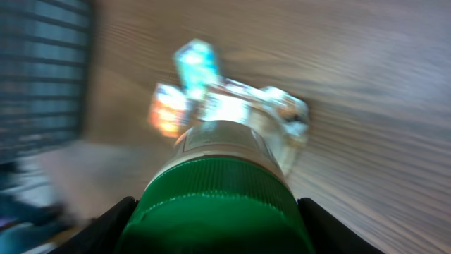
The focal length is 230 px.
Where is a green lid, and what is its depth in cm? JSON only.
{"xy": [216, 207], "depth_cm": 6.6}
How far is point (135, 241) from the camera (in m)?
0.069
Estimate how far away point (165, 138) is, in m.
0.420
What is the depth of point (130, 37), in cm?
45.2
